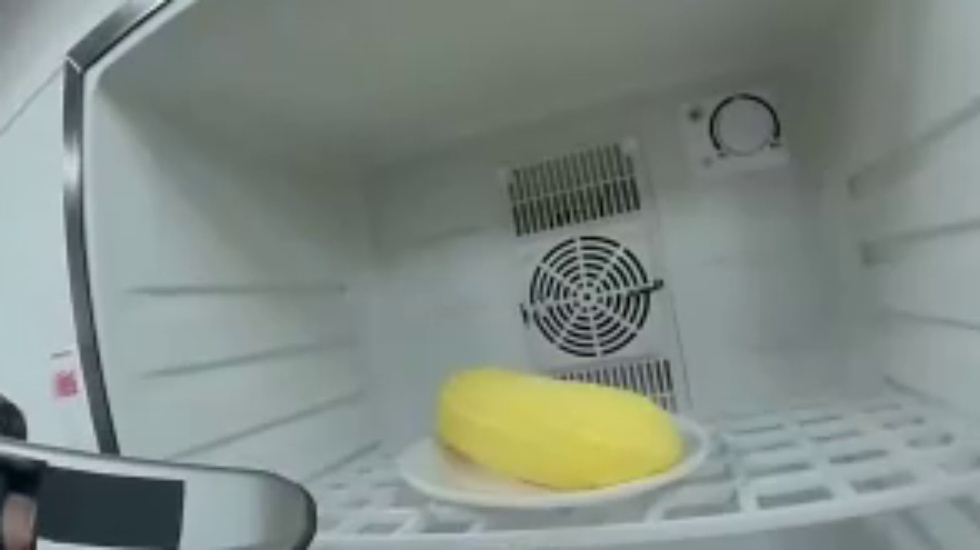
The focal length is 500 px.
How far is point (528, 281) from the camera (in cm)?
35.0
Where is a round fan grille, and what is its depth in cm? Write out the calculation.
Pixel: (588, 295)
Endpoints: (547, 252), (634, 339)
Size in the image = √((634 - 547)² + (339 - 252)²) = 123 px
True size ≈ 8.4 cm
Distance from the camera = focal length · true size / size in the image = 500 · 8.4 / 123 = 34.1 cm
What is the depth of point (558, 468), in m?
0.178
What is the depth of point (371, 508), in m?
0.231
